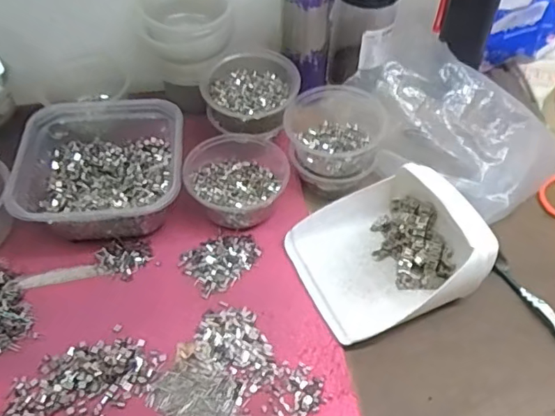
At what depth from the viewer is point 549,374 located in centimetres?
49.7

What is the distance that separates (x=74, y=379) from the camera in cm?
48.7

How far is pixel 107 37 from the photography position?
84.2 centimetres

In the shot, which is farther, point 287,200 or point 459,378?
point 287,200

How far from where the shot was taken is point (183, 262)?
57.0 cm

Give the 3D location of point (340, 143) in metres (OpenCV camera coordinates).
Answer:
(0.075, -0.077, 0.627)

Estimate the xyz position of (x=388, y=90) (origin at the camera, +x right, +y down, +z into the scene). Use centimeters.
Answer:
(13.5, -14.2, 64.0)

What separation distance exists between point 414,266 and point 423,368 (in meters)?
0.108

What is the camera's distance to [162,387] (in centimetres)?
48.5

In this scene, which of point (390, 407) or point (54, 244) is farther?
point (54, 244)

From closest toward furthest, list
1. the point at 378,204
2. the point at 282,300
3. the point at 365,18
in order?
the point at 282,300, the point at 378,204, the point at 365,18

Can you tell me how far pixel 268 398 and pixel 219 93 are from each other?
353mm

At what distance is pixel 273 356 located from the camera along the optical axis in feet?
1.653

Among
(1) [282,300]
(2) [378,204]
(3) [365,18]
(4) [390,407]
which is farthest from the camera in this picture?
(3) [365,18]

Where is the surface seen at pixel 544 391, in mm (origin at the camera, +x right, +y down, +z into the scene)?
(248, 170, 489)

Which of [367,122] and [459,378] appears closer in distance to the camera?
[459,378]

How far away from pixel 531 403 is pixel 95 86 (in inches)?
26.45

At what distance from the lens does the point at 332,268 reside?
564 millimetres

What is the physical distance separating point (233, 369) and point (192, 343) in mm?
48

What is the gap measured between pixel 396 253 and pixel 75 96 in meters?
0.489

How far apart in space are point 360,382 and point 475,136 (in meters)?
0.337

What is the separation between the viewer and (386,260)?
0.575 metres

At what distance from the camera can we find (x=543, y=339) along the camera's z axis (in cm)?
51.6
